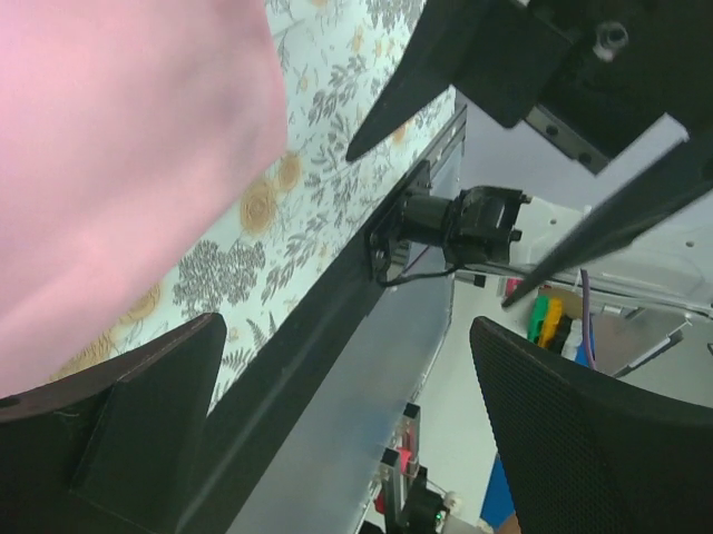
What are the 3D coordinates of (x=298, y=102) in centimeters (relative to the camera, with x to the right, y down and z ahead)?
(-3.6, -12.3, 31.8)

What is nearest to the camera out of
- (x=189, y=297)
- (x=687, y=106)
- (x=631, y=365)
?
(x=687, y=106)

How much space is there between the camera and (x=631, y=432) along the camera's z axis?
2.49 inches

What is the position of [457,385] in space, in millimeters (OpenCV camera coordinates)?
(658, 688, 2618)

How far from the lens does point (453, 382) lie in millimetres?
2634

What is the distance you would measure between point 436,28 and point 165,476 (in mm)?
169

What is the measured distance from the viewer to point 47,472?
0.209ft

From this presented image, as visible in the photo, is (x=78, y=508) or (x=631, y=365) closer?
(x=78, y=508)

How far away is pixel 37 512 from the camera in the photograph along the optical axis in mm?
65

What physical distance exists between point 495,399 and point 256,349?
25.0 centimetres

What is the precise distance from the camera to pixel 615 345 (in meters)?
0.893

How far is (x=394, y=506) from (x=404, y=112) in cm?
92.8

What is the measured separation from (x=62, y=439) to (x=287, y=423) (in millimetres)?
372

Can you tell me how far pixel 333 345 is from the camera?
0.476 m

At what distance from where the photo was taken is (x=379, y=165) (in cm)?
47.5

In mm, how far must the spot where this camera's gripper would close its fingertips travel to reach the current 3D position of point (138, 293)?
134

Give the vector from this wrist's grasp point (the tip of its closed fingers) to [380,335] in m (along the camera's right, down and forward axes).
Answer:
(0.047, 0.073, 0.466)

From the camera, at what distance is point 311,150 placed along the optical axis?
0.348m

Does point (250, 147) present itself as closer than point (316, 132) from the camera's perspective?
Yes

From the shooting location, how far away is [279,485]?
0.434 m

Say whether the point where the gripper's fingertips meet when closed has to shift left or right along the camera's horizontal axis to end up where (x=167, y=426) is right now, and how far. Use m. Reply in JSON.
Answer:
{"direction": "left", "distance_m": 0.042}

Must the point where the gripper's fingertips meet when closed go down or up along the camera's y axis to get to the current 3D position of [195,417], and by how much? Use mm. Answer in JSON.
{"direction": "down", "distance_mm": 24}

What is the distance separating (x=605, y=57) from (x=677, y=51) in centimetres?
2.7

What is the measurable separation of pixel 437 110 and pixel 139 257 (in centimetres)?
51.0

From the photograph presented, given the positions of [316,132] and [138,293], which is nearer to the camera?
[138,293]

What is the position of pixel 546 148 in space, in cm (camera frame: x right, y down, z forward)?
(33.0, -20.3, 72.0)

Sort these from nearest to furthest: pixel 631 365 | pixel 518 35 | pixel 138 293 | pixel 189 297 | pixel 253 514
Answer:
1. pixel 518 35
2. pixel 138 293
3. pixel 189 297
4. pixel 253 514
5. pixel 631 365
